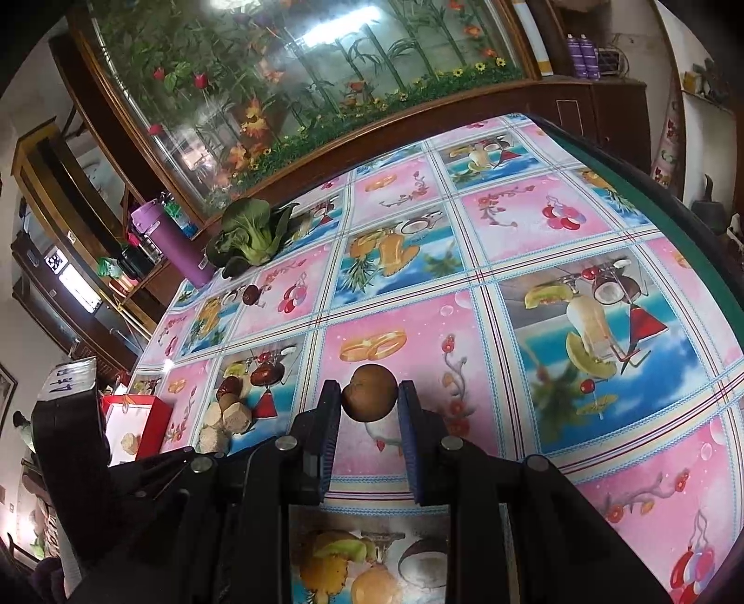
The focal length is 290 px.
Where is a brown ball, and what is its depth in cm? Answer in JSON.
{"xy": [370, 395], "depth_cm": 11.2}
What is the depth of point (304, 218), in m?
0.460
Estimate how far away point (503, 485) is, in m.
0.060
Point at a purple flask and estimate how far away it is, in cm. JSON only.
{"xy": [151, 219], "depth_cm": 40.7}
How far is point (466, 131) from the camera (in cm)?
38.0
